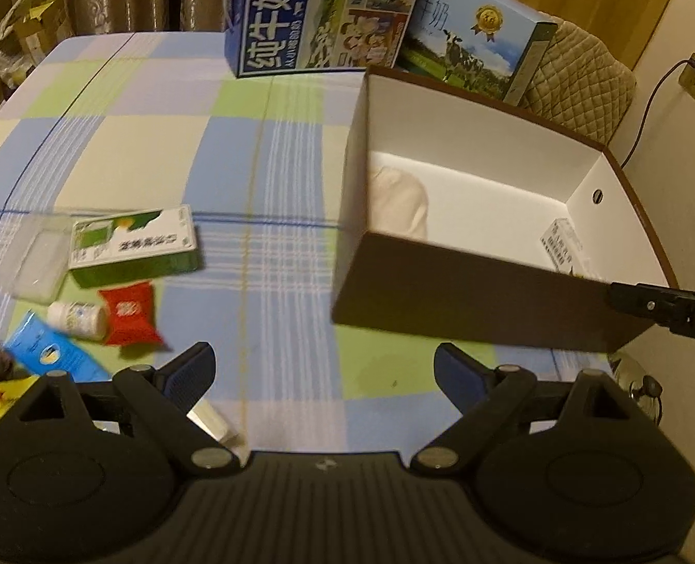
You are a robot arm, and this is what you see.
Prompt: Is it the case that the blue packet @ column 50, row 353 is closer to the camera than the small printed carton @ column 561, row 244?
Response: yes

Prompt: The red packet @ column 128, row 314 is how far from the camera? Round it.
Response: 0.26 m

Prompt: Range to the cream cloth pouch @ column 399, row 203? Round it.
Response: 0.35 m

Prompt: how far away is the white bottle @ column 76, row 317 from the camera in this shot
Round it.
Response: 0.24 m

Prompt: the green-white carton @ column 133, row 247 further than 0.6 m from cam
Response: no

